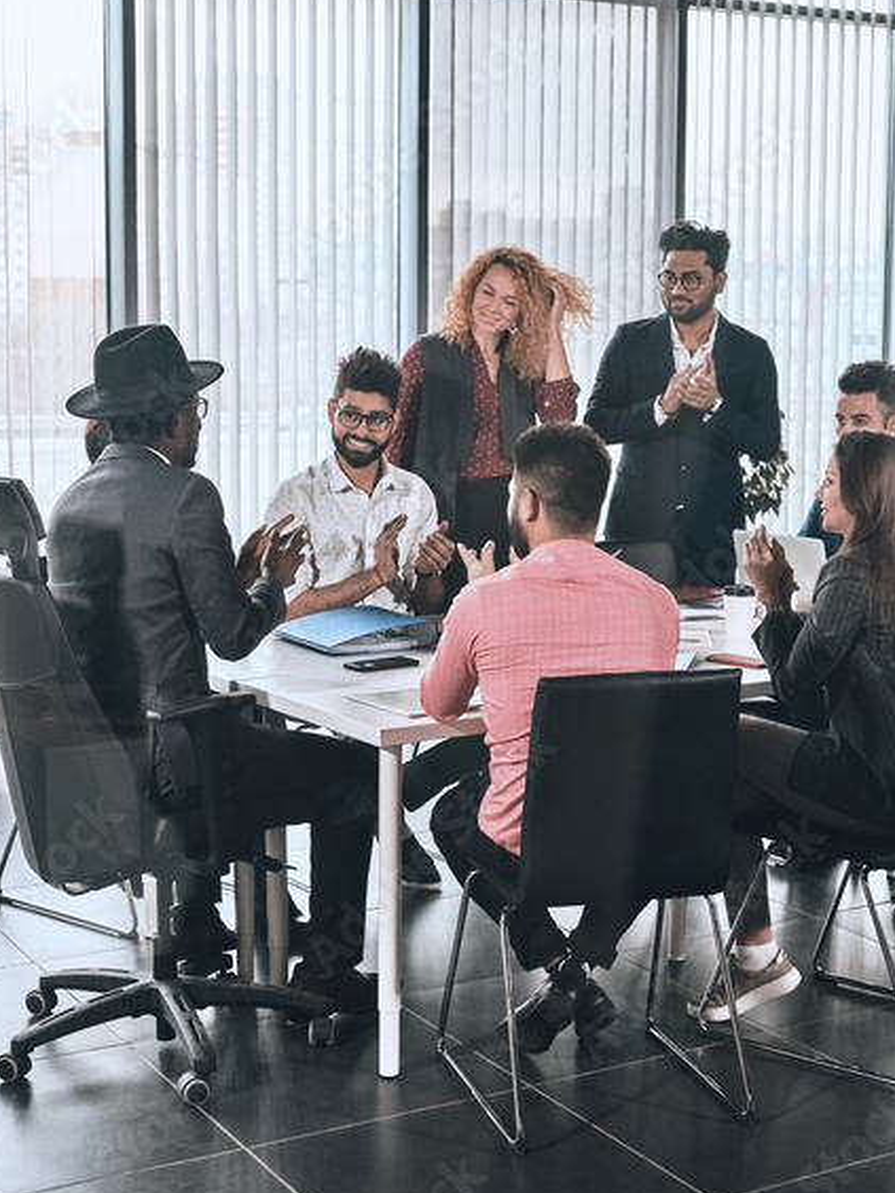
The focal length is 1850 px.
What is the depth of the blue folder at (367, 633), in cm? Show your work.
Edge pixels: (278, 637), (438, 624)
Actual size ≈ 38.6 cm
Size in pixels = √((438 - 278)² + (637 - 624)²) = 161 px
Distance = focal length · actual size / size in pixels = 1850 · 38.6 / 161 = 443.5 cm
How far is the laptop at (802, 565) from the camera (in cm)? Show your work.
Edge pixels: (735, 559), (826, 559)
Actual size ≈ 22.5 cm
Size in pixels = 826 - 735 = 91 px
Distance = focal length · actual size / size in pixels = 1850 · 22.5 / 91 = 457.4 cm
